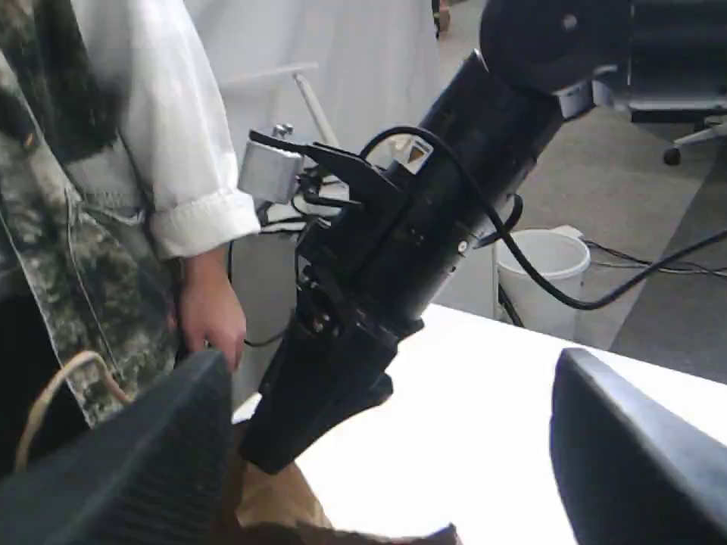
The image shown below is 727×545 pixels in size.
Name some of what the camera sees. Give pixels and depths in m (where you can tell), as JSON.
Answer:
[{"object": "white shirt", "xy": [165, 136], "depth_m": 0.603}, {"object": "white bucket", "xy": [547, 261]}]

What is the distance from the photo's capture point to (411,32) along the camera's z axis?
185.9 cm

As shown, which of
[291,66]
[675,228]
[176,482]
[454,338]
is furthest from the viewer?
[675,228]

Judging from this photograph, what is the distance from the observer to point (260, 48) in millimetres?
1470

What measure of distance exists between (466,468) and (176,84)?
449 millimetres

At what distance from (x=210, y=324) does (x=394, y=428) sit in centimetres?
22.5

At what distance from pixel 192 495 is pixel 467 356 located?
744mm

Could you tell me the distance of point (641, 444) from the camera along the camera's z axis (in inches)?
3.36

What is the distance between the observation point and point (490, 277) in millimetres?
1816

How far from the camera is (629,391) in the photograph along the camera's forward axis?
0.099 meters

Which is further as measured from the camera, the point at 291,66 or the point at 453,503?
the point at 291,66

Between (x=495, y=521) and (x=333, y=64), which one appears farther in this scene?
(x=333, y=64)

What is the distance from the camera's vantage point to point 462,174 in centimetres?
33.0

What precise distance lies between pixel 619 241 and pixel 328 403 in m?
2.612

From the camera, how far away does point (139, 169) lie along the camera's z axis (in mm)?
624

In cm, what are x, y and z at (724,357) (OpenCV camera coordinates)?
(107.8, 25.4, 204.2)

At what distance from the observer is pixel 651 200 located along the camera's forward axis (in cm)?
303.2

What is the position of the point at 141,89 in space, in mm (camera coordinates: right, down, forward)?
(-191, -157, 586)
